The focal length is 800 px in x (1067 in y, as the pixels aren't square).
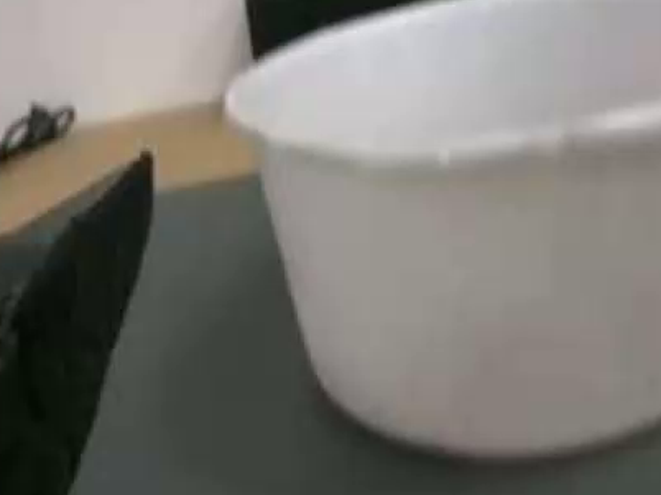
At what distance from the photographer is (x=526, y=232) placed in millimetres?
237

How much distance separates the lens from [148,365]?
0.386 metres

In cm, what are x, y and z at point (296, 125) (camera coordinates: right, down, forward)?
(-1.5, -4.4, 38.1)

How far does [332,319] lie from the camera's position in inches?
11.11

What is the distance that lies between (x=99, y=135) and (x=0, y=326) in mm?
745

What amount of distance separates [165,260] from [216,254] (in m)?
0.032

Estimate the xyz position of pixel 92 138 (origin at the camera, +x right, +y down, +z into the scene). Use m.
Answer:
(-0.230, -0.081, 0.800)

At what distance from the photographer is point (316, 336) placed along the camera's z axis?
0.299 meters

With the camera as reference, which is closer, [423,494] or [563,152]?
[563,152]

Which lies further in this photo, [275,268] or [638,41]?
[275,268]

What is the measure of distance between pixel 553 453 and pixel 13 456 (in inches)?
8.58

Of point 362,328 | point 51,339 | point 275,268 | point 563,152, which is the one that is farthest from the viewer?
point 275,268

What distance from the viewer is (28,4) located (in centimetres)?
83.0

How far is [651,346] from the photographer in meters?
0.263

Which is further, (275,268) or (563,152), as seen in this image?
(275,268)

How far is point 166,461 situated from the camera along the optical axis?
12.61 inches

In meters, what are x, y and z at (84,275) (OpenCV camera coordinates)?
(-0.033, 0.003, 0.111)

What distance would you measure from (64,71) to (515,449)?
0.692m

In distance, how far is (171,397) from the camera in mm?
359

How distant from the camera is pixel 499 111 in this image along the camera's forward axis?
1.380 feet

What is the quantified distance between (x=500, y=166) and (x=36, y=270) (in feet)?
0.510

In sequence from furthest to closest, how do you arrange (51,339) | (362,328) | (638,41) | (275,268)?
(275,268) → (638,41) → (362,328) → (51,339)

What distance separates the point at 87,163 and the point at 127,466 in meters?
0.445
